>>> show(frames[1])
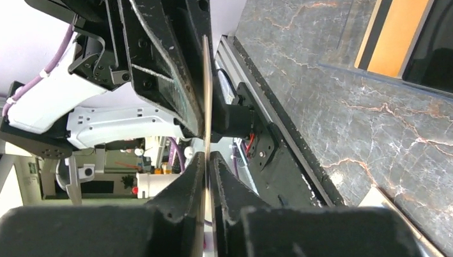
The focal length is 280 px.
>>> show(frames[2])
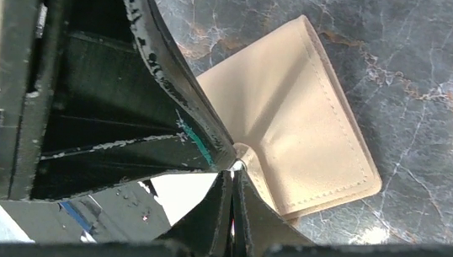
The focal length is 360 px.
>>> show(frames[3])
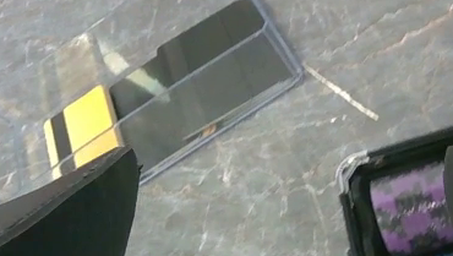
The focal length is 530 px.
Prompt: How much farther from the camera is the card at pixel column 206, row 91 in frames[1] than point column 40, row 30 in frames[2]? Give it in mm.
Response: 82mm

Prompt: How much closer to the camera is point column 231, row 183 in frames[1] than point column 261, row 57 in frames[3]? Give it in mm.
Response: 255mm

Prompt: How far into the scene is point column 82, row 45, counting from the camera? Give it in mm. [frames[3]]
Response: 469mm

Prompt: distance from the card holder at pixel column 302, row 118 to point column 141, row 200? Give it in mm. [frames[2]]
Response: 119mm

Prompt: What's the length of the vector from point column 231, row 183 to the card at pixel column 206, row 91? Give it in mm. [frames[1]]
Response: 69mm

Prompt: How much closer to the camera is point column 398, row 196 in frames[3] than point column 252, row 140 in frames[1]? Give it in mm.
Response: 287mm

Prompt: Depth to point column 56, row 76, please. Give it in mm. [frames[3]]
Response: 467mm

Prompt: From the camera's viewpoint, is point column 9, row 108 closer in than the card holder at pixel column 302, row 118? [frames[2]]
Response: Yes

